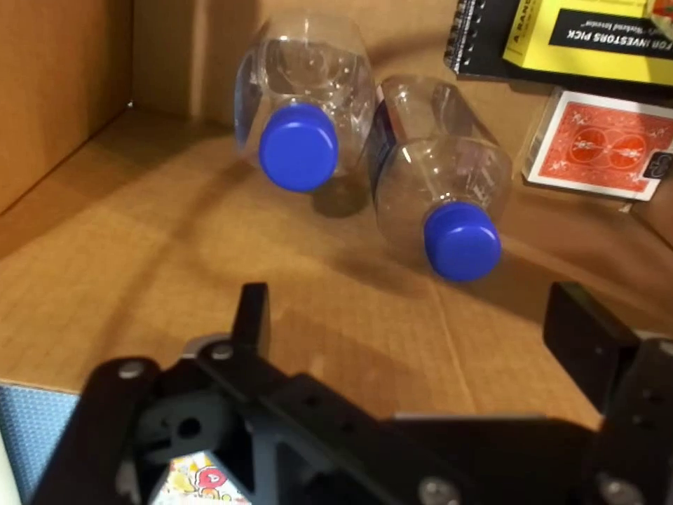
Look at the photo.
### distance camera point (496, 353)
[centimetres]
22.0 cm

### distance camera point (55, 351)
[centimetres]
16.3 cm

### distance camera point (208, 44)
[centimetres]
32.4 cm

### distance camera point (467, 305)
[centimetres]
24.4 cm

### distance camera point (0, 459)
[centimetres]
177.9 cm

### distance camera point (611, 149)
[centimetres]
34.7 cm

